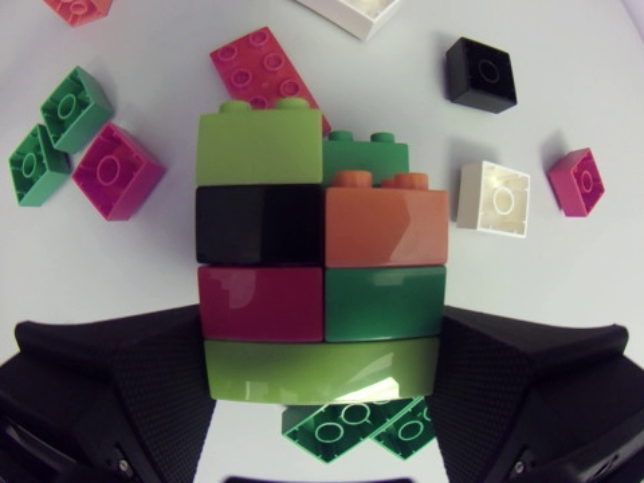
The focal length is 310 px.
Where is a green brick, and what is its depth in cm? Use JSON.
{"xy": [384, 302], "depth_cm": 7.8}
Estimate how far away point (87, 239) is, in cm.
12.2
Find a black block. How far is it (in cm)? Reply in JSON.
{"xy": [259, 222], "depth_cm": 7.6}
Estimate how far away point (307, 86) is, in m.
0.134
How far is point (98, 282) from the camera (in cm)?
12.4
